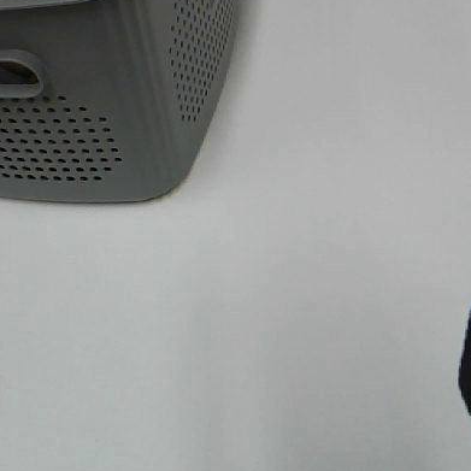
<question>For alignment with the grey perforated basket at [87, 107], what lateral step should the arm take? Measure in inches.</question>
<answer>Left 3.4 inches</answer>
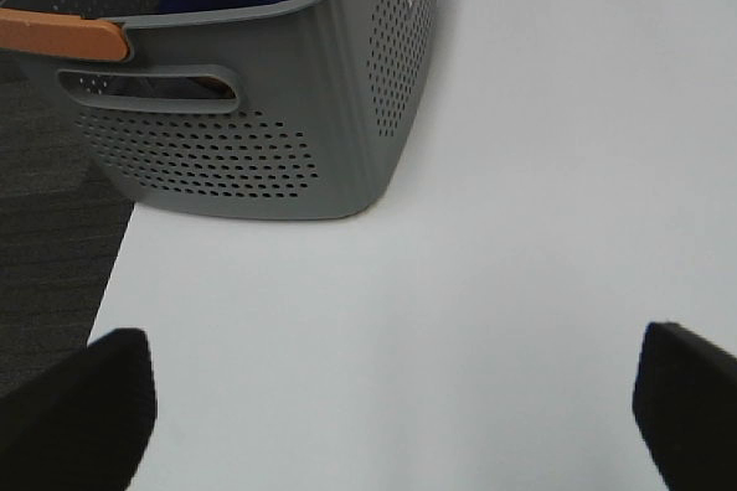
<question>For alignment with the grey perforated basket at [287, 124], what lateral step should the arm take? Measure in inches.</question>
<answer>Left 2.5 inches</answer>
